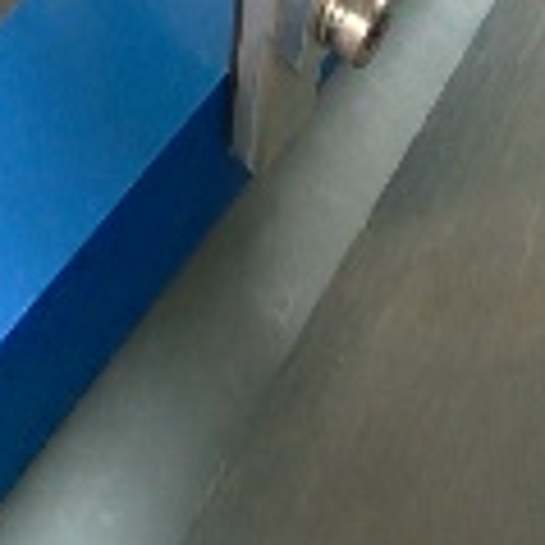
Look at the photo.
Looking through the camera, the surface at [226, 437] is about 14 cm away.
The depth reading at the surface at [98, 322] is 13 cm.
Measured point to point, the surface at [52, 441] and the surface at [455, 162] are 9 cm apart.
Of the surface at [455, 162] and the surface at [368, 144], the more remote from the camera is the surface at [368, 144].
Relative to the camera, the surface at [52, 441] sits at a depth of 13 cm.
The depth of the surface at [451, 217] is 14 cm.
